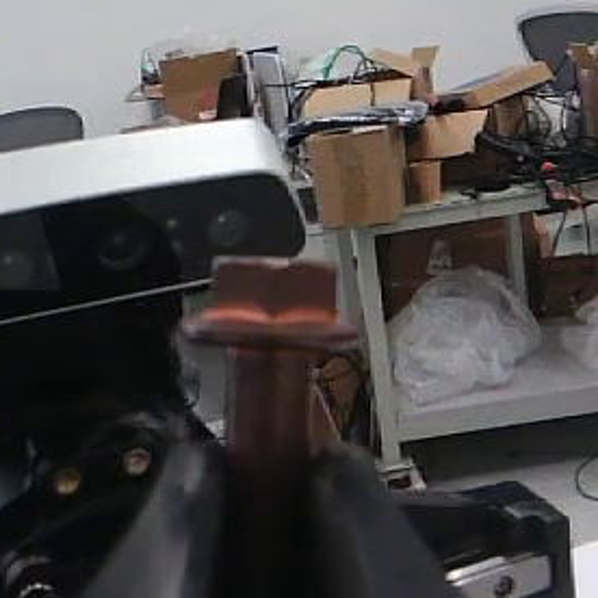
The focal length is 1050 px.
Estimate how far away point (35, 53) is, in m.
3.603
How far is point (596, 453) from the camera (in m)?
2.492
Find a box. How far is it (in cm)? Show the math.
Location: (362, 161)
Endpoints: (353, 131), (363, 224)
Size in pixels = √((363 - 353)² + (224 - 131)²) = 94 px
Actual size ≈ 19.8 cm
Distance from the camera = focal length × actual size / size in pixels = 1050 × 19.8 / 94 = 221.2 cm
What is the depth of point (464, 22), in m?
3.708
